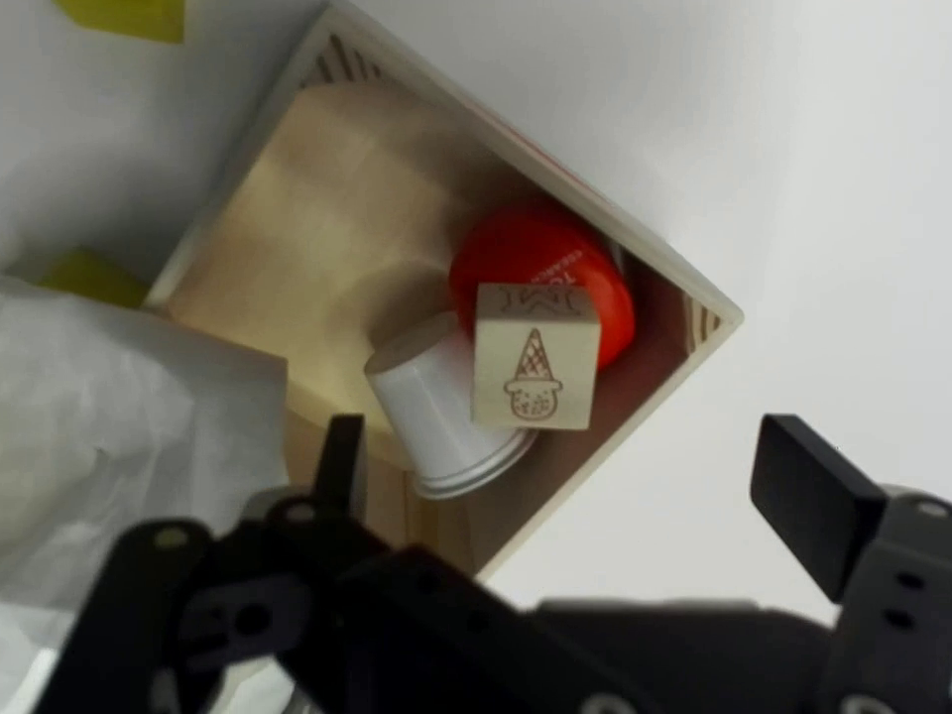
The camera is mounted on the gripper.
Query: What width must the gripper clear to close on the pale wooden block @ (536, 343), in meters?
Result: About 0.029 m across.
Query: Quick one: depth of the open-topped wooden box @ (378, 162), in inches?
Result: About 8.4 in.
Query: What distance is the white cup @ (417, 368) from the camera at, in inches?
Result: Roughly 8.2 in.
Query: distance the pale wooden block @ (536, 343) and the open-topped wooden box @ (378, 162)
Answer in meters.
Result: About 0.078 m.
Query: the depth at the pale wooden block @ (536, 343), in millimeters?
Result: I'd say 175 mm.
